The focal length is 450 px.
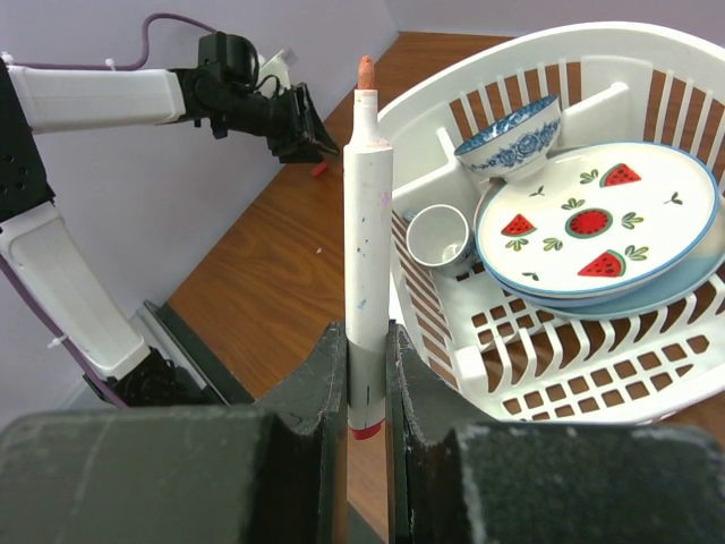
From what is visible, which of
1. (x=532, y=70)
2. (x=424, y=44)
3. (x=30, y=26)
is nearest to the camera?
(x=532, y=70)

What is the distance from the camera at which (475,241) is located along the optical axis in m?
0.46

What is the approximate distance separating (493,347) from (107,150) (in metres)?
0.62

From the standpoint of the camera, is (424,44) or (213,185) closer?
(213,185)

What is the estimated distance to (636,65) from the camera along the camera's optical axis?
430 millimetres

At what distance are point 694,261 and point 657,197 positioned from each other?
0.07 meters

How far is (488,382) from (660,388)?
15.2 centimetres

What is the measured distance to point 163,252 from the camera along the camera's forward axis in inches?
30.74

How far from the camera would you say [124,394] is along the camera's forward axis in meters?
0.50

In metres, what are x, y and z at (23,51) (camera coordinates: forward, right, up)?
(0.555, -0.438, 0.286)

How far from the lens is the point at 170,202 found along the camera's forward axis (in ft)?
2.47

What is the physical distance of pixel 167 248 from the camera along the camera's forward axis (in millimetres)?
783

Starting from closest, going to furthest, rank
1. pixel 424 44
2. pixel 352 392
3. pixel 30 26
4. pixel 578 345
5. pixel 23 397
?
pixel 352 392 < pixel 578 345 < pixel 30 26 < pixel 23 397 < pixel 424 44

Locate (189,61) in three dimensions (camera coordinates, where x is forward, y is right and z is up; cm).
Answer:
(68.8, -28.3, 33.8)

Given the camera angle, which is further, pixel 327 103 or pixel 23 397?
pixel 327 103

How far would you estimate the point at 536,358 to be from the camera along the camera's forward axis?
1.346ft

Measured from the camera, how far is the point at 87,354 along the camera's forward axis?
0.48m

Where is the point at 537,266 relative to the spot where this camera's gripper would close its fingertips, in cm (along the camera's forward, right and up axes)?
(26.0, 15.4, 2.9)

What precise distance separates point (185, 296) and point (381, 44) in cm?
63.3

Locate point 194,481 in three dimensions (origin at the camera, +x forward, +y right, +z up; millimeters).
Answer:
(31, -12, -14)

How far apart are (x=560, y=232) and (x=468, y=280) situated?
0.13 meters

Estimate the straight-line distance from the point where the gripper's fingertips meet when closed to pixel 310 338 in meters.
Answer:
0.46

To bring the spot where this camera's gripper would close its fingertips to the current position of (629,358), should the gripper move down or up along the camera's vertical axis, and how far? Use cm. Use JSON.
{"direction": "down", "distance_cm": 5.6}

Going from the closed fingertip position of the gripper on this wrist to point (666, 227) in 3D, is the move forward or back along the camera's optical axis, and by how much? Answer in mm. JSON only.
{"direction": "forward", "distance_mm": 221}

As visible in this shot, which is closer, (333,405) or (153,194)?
(333,405)

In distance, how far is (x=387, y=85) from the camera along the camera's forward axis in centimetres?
82.6

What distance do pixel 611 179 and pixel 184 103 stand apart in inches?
19.18
